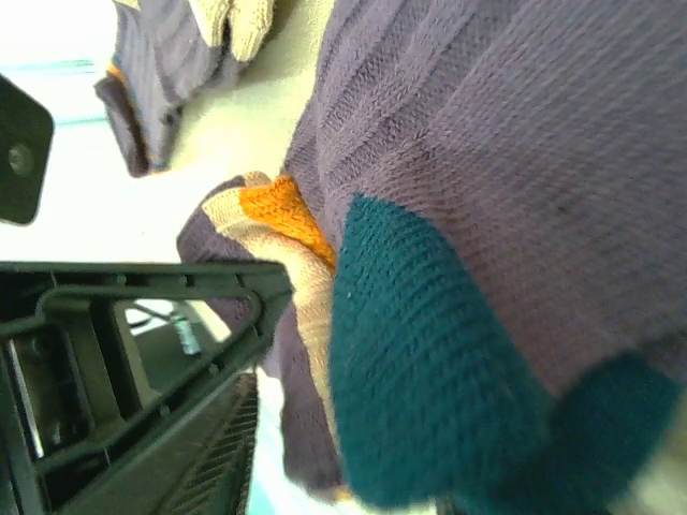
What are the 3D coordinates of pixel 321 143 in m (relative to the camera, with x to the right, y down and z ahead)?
(-0.004, -0.023, 0.088)

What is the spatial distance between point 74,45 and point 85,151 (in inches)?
5.38

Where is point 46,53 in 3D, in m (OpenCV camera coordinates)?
(-0.378, -0.259, 0.538)

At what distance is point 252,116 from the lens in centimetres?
15.8

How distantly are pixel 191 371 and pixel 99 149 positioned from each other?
0.60m

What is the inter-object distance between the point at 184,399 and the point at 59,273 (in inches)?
1.77

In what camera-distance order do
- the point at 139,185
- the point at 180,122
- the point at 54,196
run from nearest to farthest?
1. the point at 180,122
2. the point at 139,185
3. the point at 54,196

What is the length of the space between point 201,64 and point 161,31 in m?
0.07

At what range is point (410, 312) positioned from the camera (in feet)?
0.18

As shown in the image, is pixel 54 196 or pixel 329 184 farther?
pixel 54 196

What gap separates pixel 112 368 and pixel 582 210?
0.12 m

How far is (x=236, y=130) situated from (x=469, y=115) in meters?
0.13

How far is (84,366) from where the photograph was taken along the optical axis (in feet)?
0.36

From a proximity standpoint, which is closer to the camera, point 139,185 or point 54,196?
point 139,185

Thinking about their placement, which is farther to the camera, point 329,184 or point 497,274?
point 329,184

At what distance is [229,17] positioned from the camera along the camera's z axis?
10.5cm

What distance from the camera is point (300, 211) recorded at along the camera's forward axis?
10.6cm

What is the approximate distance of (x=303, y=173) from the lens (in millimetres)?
106

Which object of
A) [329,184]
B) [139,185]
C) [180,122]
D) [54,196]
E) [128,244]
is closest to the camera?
[329,184]

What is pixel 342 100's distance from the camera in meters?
0.08

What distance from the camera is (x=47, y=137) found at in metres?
0.14

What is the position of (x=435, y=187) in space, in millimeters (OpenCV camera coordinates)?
(15, -11, 69)

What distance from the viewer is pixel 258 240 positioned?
0.11 meters
